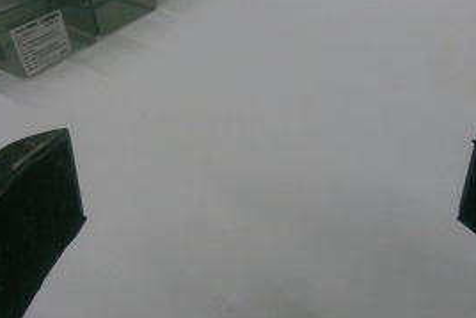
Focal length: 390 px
**Judging by the image, how wide do you think the white label is, in centimeters? Roughly is fine. Format: JSON**
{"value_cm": 3}

